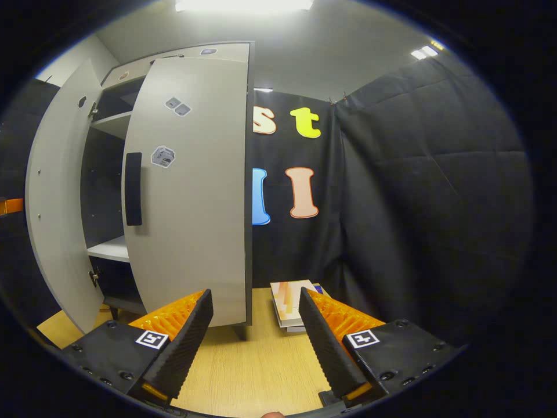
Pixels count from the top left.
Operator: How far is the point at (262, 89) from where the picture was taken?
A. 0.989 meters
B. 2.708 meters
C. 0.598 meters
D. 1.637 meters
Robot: A
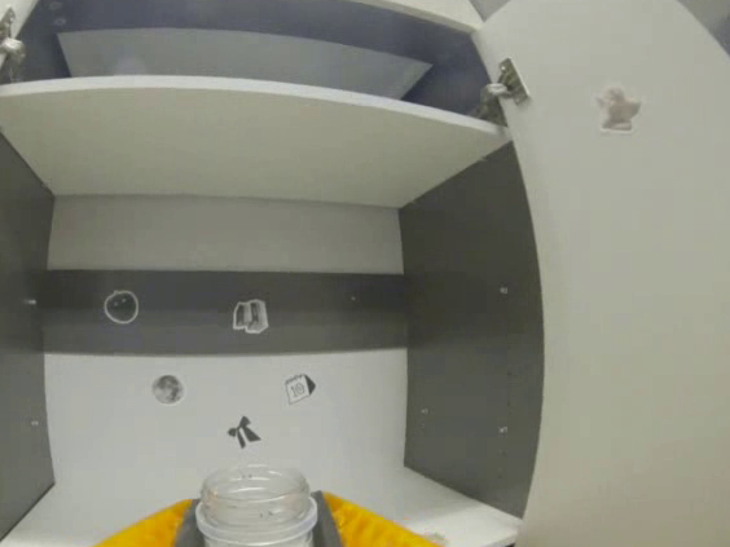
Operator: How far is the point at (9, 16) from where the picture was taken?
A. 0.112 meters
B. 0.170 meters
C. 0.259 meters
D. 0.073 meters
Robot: B
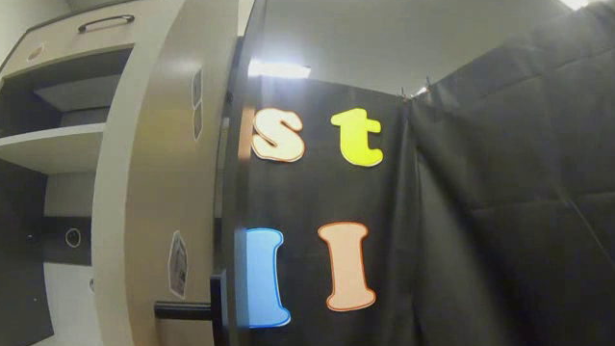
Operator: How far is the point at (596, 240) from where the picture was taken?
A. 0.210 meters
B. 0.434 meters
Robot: B
